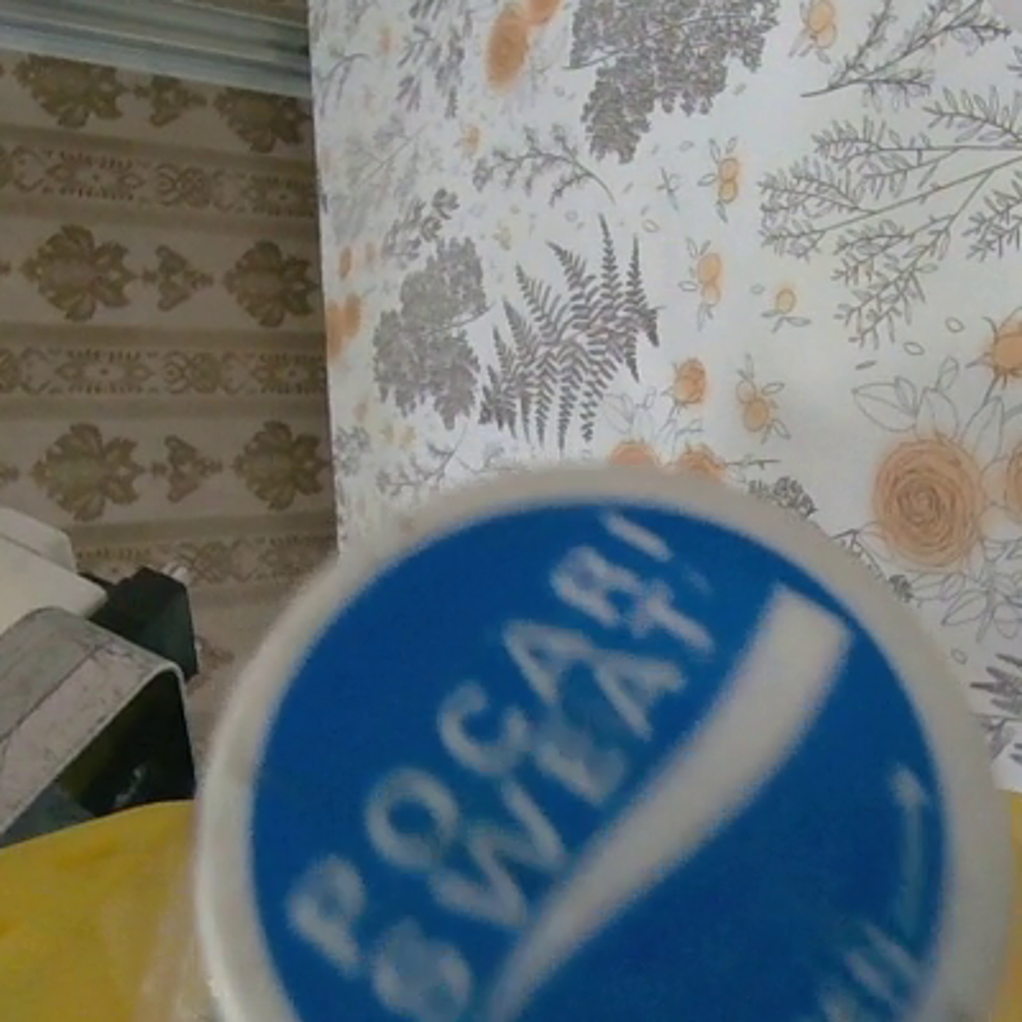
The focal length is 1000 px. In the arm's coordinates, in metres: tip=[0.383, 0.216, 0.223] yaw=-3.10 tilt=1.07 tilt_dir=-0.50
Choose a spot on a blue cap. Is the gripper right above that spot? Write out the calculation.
Blue cap: pixel (601, 785)
Going straight down, the gripper lands: right of the picture
Offset right in the picture ≈ 0.026 m, after correcting for the viewing angle (in raw pixels, the point is left of the landing spot)
Offset up in the picture ≈ 0.014 m
Picture right, in the arm's axes = (cos(yaw), sin(yaw)) = (cos(-3.10), sin(-3.10)) = (-0.999, -0.042)
Picture up, in the arm's axes = (-sin(yaw), cos(yaw)) = (0.042, -0.999)
Move = offset right · picture right + offset up · picture up = 0.026 · (-0.999, -0.042) + 0.014 · (0.042, -0.999) = (-0.025, -0.015) m
New position = tip + move = (0.383, 0.216) + (-0.025, -0.015) = (0.358, 0.201) m
Length of the move = √((-0.025)² + (-0.015)²) = 0.029 m
Lined up (within 0.02 m)? 0.029 ≥ 0.02, so no
